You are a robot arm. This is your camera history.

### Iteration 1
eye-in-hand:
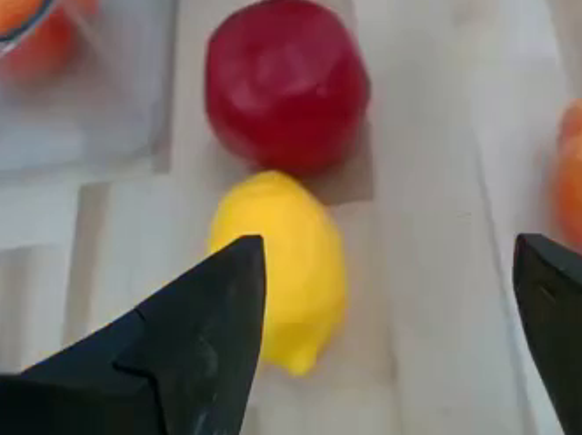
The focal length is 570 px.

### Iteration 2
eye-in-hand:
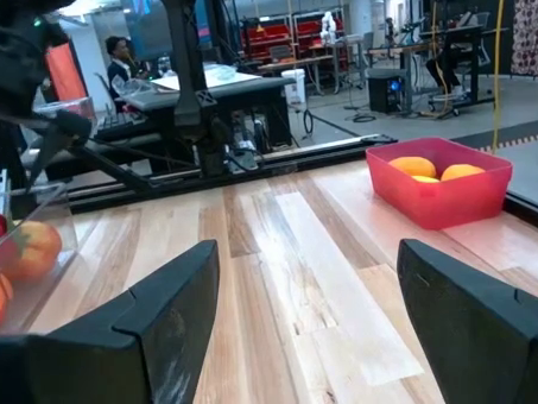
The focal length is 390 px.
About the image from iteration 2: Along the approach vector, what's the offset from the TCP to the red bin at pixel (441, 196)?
336 mm
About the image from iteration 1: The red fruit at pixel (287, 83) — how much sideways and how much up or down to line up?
left: 30 mm, up: 13 mm
